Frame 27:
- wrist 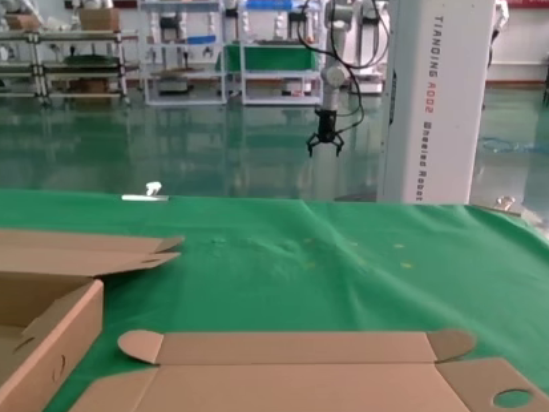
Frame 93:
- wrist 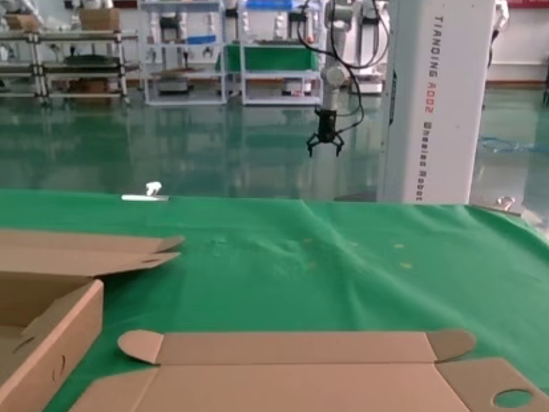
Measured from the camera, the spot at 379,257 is 646 millimetres away.
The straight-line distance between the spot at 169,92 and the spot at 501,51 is 3315 millimetres.
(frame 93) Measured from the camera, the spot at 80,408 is 368 millimetres away.
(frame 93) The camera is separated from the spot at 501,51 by 5300 millimetres.
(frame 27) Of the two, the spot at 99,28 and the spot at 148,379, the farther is the spot at 99,28.
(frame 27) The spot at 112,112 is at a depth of 4525 millimetres.
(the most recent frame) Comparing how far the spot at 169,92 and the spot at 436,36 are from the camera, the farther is the spot at 169,92.
